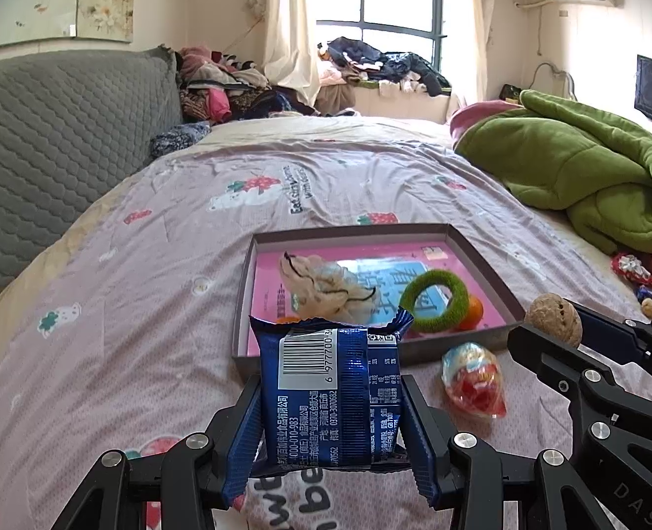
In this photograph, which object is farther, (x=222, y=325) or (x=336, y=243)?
(x=336, y=243)

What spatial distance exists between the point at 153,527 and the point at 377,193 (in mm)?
626

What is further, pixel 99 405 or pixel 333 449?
pixel 99 405

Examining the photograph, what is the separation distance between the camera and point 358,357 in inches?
4.13

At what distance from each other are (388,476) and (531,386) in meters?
0.169

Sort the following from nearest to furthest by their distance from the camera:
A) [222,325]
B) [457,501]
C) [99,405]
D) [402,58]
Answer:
[457,501] → [99,405] → [222,325] → [402,58]

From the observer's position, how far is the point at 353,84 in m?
2.475

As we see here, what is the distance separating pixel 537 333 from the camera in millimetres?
105

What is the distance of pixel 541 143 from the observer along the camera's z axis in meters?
0.585

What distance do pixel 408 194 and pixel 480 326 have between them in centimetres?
37.7

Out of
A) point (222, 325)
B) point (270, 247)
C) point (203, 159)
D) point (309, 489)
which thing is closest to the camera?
point (309, 489)

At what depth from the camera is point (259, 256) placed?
0.425m

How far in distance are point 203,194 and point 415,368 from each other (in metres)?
0.556

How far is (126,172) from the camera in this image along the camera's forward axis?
932 mm

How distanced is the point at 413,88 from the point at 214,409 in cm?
303.6

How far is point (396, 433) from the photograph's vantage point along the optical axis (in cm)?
9.3

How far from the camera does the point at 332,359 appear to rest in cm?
10.5

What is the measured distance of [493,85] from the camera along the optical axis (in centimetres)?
238.4

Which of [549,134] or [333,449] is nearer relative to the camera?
[333,449]

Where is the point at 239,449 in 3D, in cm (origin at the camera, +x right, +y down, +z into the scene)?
(-2.6, 5.2, 7.4)

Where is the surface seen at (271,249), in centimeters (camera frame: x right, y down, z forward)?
(-7.8, -2.3, 43.3)

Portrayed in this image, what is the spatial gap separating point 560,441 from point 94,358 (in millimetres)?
486

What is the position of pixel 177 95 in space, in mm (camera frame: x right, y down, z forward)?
(-852, -1005, 1423)
